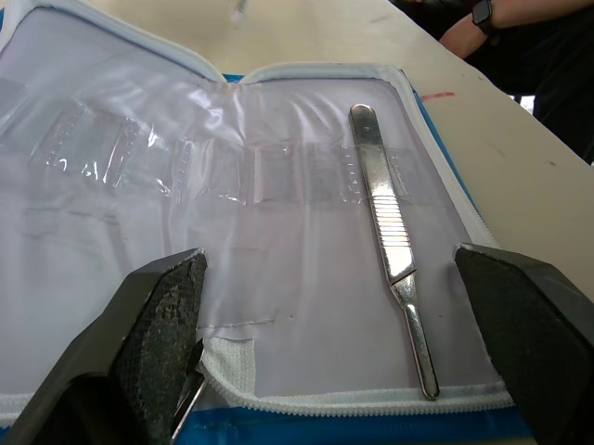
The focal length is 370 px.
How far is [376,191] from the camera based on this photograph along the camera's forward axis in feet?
0.428

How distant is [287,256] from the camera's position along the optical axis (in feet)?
0.364

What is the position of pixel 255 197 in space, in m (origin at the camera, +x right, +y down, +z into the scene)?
(-0.015, -0.009, 0.127)

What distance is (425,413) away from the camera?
0.268 ft

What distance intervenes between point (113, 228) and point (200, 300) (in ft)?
0.133

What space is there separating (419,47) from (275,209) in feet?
0.615

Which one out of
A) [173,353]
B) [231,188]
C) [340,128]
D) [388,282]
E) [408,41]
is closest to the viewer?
[173,353]

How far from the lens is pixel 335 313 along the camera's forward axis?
99 mm

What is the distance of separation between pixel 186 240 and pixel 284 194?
3.7 cm

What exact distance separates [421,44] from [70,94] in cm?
21.6

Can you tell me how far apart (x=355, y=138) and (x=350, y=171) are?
0.072 ft

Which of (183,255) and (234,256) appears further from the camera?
(234,256)

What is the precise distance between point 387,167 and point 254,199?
5.3 cm

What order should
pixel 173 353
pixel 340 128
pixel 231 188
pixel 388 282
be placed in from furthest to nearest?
pixel 340 128 > pixel 231 188 > pixel 388 282 > pixel 173 353

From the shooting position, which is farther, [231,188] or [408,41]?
[408,41]

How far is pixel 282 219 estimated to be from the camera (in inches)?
4.78

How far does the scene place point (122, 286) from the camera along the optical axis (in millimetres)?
70

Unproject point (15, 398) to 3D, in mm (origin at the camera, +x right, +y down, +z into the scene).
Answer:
(-62, 38, 79)

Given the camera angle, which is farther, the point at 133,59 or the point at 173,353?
the point at 133,59

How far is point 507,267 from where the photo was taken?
0.247 ft

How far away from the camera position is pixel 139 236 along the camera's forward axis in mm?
113

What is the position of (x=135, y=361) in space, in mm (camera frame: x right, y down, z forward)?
(-26, 23, 59)

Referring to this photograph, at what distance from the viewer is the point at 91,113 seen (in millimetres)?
142
